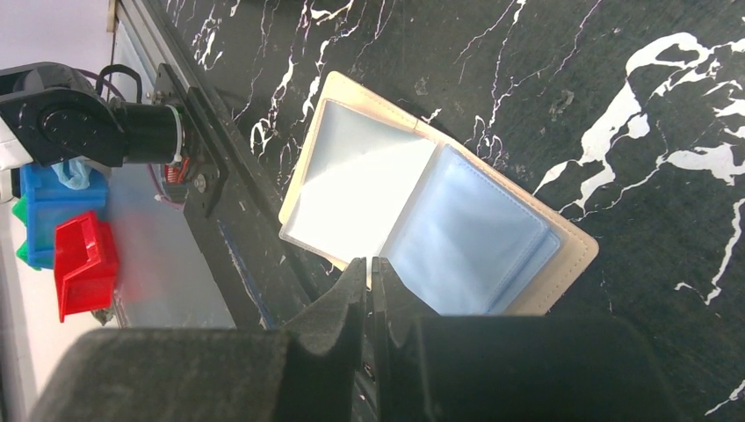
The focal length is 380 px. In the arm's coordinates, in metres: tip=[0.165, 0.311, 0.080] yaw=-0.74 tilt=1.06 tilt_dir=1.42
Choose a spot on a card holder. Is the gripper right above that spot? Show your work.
Card holder: pixel (472, 243)
Going straight down, the gripper lands at: (440, 244)
Offset right in the image ≈ 0.018 m
Offset up in the image ≈ 0.003 m
Image right, in the arm's axes = (cos(yaw), sin(yaw)) = (cos(-0.74), sin(-0.74)) = (0.738, -0.674)
Image up, in the arm's axes = (-sin(yaw), cos(yaw)) = (0.674, 0.738)
Move = offset right * image right + offset up * image up = 0.018 * (0.738, -0.674) + 0.003 * (0.674, 0.738) = (0.015, -0.010) m
Goal = tip + move = (0.165, 0.311) + (0.015, -0.010) = (0.180, 0.301) m
Distance to move = sqrt(0.015^2 + (-0.010)^2) = 0.018 m
Lined up (within 0.02 m)? 0.018 < 0.02, so yes
